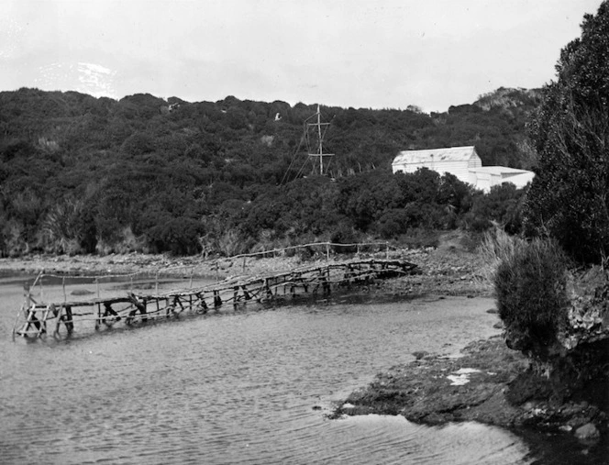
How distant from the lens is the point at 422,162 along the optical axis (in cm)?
6456

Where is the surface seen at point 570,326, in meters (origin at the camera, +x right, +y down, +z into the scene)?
(5.26, 1.87, 14.85)

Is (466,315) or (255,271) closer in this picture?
(466,315)

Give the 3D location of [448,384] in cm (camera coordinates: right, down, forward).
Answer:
(328, 348, 1719)

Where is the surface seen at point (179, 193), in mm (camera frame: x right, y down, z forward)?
(-12143, -3825, 72938)

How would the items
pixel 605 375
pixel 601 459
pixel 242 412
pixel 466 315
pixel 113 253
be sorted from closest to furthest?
pixel 601 459 < pixel 605 375 < pixel 242 412 < pixel 466 315 < pixel 113 253

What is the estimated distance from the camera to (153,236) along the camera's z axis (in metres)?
63.0

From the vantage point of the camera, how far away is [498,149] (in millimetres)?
77438

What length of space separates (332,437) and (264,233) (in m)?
44.6

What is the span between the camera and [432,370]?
1919 centimetres

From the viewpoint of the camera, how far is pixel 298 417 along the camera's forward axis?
665 inches

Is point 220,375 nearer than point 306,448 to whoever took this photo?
No

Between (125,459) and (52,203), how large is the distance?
6188cm

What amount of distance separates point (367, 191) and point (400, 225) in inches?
208

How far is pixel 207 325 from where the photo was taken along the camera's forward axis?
31984 millimetres

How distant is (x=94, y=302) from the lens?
31531mm

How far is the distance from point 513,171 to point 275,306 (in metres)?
29.0

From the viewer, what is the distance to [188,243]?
62000 millimetres

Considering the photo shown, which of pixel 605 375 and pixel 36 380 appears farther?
pixel 36 380

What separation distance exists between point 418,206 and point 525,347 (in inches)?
1587

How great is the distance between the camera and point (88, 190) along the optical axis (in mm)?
73000

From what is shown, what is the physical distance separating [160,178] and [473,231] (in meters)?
37.1

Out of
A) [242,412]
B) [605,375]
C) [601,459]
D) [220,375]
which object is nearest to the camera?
[601,459]
